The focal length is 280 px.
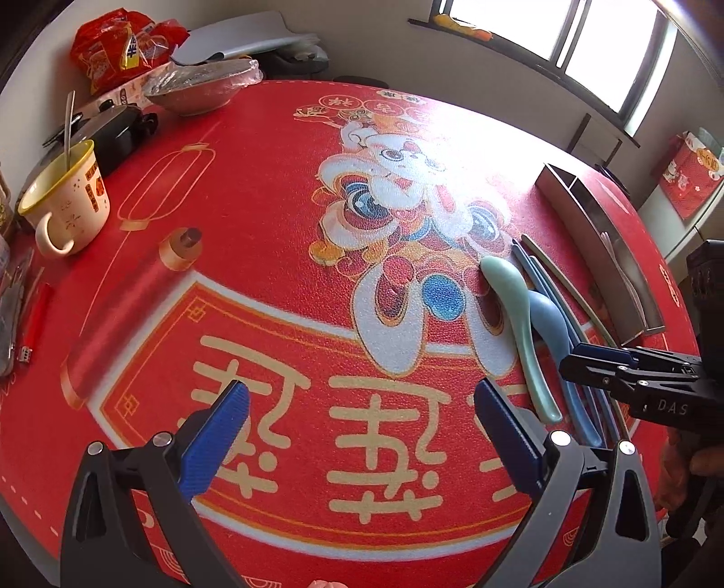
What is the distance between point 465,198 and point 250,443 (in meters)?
0.29

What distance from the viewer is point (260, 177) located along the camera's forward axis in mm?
240

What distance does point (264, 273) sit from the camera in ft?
0.61

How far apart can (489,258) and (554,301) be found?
3.04 inches

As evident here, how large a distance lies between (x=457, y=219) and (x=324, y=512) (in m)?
0.26

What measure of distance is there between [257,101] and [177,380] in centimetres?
44.2

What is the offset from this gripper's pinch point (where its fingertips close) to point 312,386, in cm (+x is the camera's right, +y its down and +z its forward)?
(-2.6, 1.3, 2.0)

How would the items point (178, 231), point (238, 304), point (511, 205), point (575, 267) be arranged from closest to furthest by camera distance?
point (238, 304), point (178, 231), point (575, 267), point (511, 205)

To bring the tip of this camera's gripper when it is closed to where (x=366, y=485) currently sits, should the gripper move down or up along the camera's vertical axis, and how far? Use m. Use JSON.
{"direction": "down", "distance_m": 0.063}

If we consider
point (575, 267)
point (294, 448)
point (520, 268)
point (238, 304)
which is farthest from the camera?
point (575, 267)

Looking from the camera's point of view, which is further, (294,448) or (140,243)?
(140,243)

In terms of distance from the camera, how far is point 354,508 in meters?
0.12

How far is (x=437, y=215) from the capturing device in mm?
244

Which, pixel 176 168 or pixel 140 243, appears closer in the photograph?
pixel 140 243

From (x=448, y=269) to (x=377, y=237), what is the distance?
6.1 cm

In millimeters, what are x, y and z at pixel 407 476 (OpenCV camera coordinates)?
(26, 96, 130)

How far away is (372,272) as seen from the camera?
198mm

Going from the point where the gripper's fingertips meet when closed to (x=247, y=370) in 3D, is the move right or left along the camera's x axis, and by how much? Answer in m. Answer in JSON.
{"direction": "left", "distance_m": 0.065}

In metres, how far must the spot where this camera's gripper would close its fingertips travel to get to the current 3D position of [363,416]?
0.03

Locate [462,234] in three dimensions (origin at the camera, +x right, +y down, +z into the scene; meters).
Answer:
(0.093, -0.060, 0.235)

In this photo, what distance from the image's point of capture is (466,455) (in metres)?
0.14

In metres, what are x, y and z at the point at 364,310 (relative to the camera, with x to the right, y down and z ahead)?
(0.003, 0.006, 0.181)

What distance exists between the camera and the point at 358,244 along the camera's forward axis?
0.21 metres

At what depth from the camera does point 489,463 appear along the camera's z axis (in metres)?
0.14

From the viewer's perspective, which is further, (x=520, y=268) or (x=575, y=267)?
(x=575, y=267)

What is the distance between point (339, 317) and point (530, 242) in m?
0.21

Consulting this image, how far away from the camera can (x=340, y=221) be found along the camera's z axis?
220 mm
